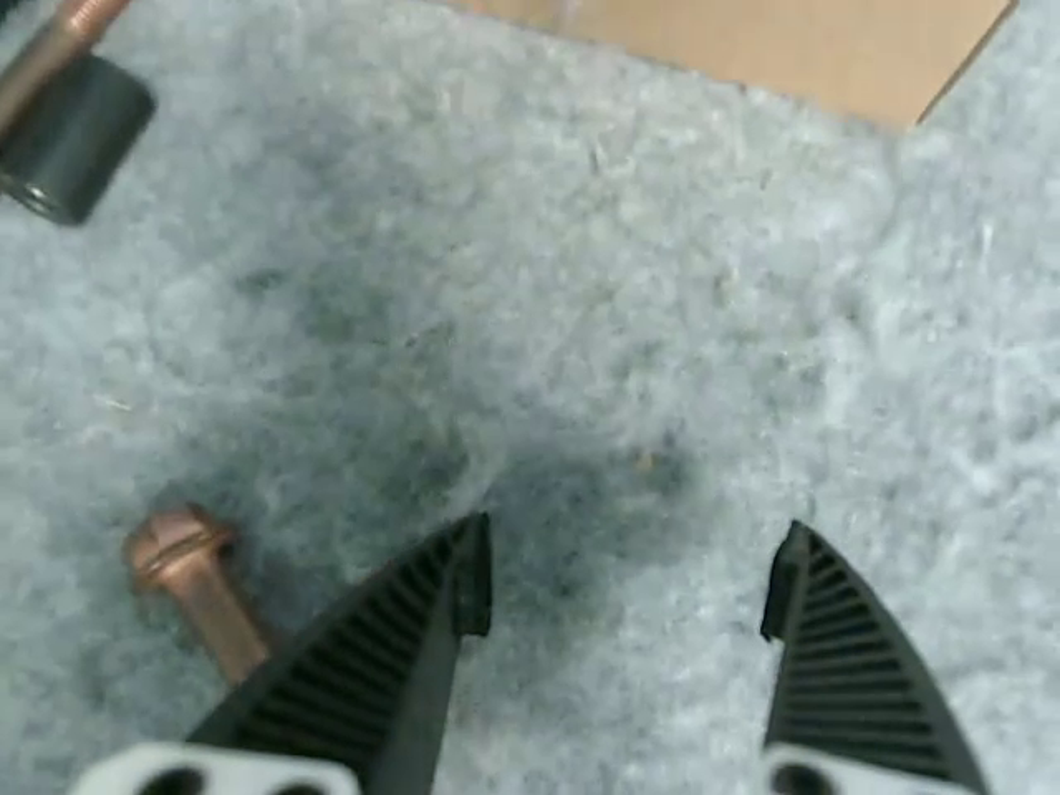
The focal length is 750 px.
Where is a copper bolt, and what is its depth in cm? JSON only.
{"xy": [171, 554], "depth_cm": 13.3}
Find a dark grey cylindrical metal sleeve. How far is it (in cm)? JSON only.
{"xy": [63, 149], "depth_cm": 15.6}
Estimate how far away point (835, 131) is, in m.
0.18
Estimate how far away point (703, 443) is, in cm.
15.7
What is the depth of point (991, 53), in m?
0.19
